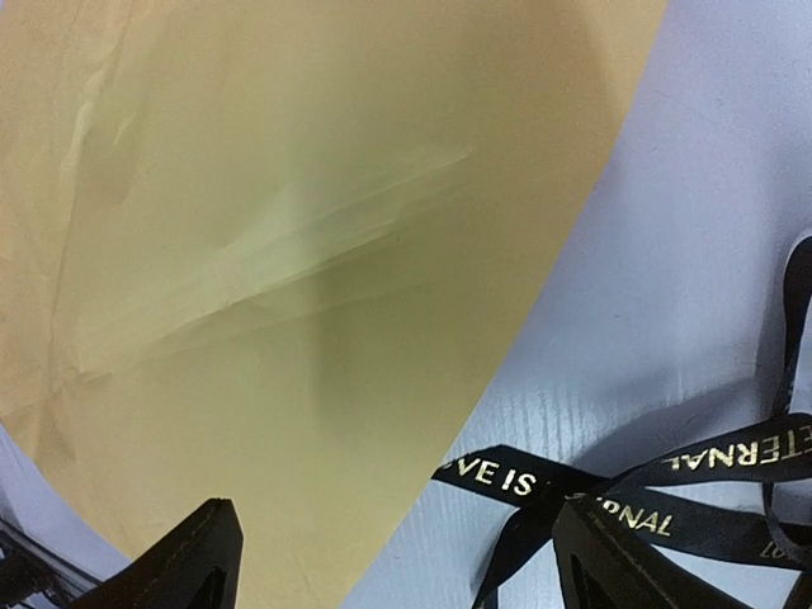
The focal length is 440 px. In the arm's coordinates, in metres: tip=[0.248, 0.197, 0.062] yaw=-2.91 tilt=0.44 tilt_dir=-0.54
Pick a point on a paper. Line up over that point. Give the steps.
Paper: pixel (288, 216)
Going straight down, the gripper lands at: (461, 414)
Gap right in the image ≈ -0.068 m
Gap up in the image ≈ 0.074 m
Image right, in the arm's axes = (cos(yaw), sin(yaw)) = (cos(-2.91), sin(-2.91)) = (-0.973, -0.230)
Image up, in the arm's axes = (-sin(yaw), cos(yaw)) = (0.230, -0.973)
Move = gap right × image right + gap up × image up = -0.068 × (-0.973, -0.230) + 0.074 × (0.230, -0.973) = (0.083, -0.056) m
New position = tip + move = (0.248, 0.197) + (0.083, -0.056) = (0.331, 0.141) m
Distance to move = √(0.083² + (-0.056)²) = 0.100 m
Lined up already (within 0.02 m)? 0.100 ≥ 0.02, so no
